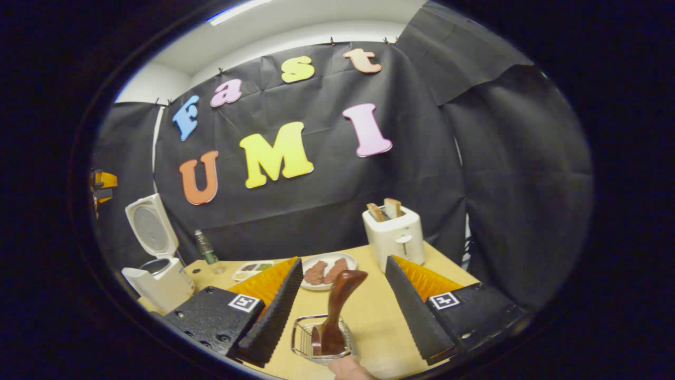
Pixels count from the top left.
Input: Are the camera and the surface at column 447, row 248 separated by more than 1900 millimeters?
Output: No
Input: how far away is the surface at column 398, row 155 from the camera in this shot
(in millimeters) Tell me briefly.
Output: Approximately 745 millimeters.
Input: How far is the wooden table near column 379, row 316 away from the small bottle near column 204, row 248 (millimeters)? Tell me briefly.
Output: It comes to 673 millimeters.
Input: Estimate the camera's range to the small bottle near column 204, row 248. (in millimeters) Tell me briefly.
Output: The depth is 486 millimeters.
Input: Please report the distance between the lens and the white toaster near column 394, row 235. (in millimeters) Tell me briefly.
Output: Approximately 365 millimeters.
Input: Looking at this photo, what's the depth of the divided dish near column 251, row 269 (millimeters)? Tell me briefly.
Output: I'd say 530 millimeters.
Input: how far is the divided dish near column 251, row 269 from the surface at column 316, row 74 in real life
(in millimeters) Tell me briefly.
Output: Just about 1164 millimeters.
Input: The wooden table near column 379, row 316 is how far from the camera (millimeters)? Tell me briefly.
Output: It's 244 millimeters away.
